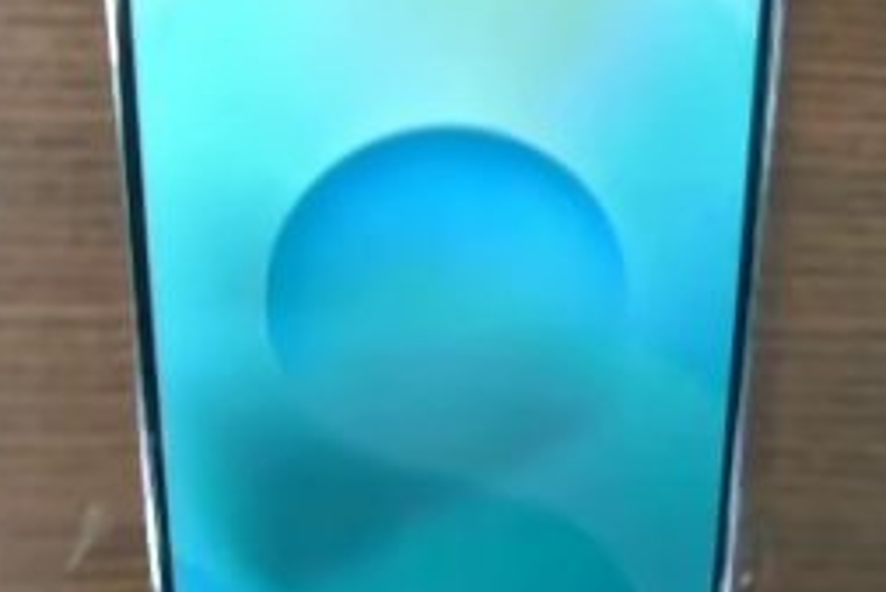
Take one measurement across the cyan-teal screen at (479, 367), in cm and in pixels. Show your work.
Physical size ≈ 6.7 cm
Endpoints: (152, 367), (733, 367)
Apparent size = 733 - 152 = 581 px
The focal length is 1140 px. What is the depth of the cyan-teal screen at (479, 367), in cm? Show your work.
Depth = focal length × physical size / apparent size = 1140 × 6.7 / 581 = 13.1 cm
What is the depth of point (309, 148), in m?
0.122
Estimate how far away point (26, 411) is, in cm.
13.6
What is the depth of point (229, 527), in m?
0.135
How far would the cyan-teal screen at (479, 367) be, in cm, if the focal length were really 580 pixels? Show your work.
Depth = focal length × physical size / apparent size = 580 × 6.7 / 581 = 6.7 cm
